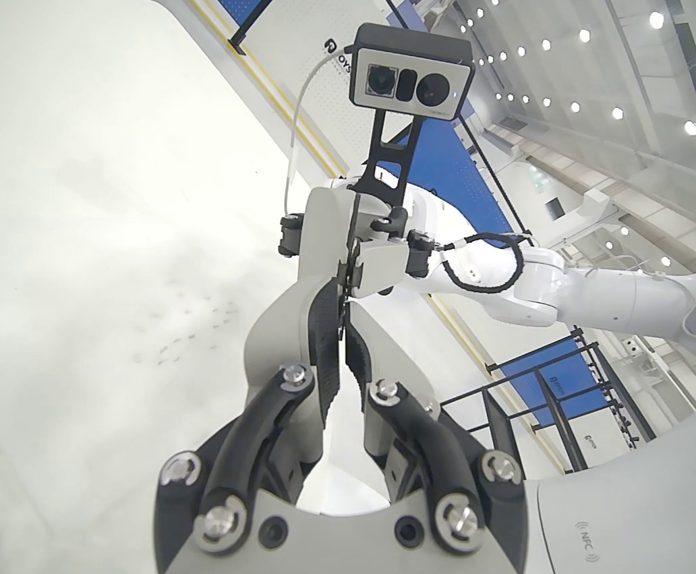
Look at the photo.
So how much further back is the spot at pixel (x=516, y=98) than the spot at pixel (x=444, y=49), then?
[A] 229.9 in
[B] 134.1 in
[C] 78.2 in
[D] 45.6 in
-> A
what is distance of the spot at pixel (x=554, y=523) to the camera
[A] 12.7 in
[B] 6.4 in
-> A
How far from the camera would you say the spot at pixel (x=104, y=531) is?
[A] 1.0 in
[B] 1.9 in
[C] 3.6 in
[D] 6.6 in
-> D
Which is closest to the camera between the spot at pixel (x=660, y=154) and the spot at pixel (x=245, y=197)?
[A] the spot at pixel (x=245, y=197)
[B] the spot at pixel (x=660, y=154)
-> A
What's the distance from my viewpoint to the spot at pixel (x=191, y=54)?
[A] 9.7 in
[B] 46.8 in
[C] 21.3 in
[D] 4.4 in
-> C
